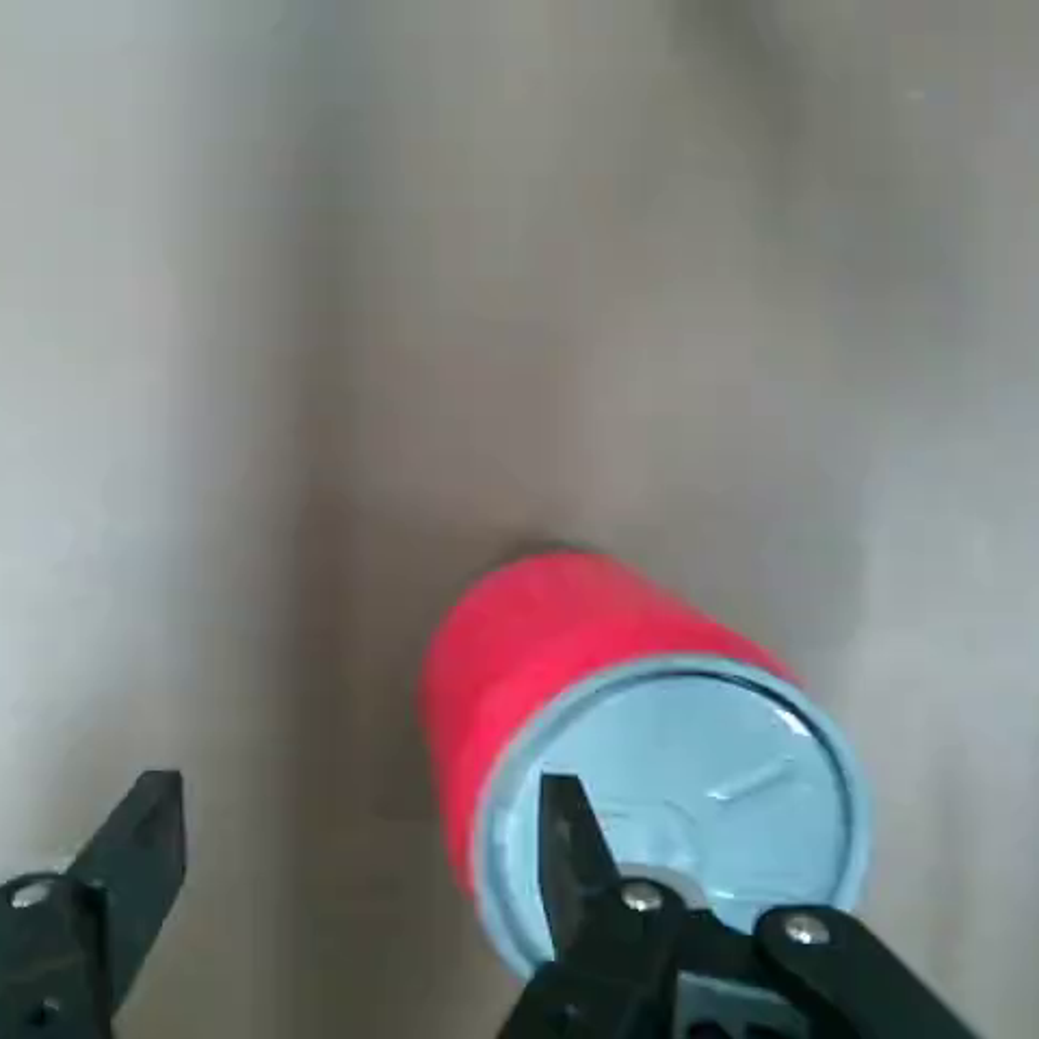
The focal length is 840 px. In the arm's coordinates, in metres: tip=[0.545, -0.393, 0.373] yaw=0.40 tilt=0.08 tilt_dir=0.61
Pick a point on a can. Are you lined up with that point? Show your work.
Can: at (566, 665)
Where the gripper would land: (361, 545)
Offset right in the image ≈ 0.085 m
Offset up in the image ≈ -0.027 m
Image right, in the arm's axes = (cos(yaw), sin(yaw)) = (cos(0.40), sin(0.40)) = (0.921, 0.389)
Image up, in the arm's axes = (-sin(yaw), cos(yaw)) = (-0.389, 0.921)
Move = offset right × image right + offset up × image up = 0.085 × (0.921, 0.389) + (-0.027) × (-0.389, 0.921) = (0.089, 0.008) m
Goal = tip + move = (0.545, -0.393) + (0.089, 0.008) = (0.634, -0.385) m
Length of the move = √(0.089² + 0.008²) = 0.089 m
Lined up (within 0.02 m)? 0.089 ≥ 0.02, so no
